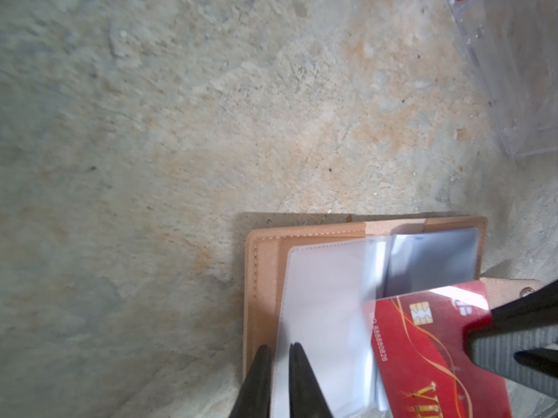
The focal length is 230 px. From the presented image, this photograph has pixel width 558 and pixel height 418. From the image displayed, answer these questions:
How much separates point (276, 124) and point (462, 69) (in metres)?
0.12

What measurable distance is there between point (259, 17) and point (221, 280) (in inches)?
3.59

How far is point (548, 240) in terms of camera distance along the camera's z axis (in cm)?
19.8

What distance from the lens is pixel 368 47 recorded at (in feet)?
0.35

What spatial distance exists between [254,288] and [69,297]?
6.0 cm

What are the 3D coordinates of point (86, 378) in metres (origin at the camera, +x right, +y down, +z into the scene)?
(-0.066, 0.054, 0.076)

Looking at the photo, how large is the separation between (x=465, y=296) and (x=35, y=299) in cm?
16.4

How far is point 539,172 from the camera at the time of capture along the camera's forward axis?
17.8cm

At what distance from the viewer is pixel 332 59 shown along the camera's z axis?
0.327 feet

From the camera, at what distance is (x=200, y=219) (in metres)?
0.09

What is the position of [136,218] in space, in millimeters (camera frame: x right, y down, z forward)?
(-47, 3, 78)

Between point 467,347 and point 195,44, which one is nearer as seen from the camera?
point 195,44

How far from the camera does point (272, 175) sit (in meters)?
0.09

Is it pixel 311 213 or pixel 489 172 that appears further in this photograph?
pixel 489 172

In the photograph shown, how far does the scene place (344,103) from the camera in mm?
104

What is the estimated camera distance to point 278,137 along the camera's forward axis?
0.09m
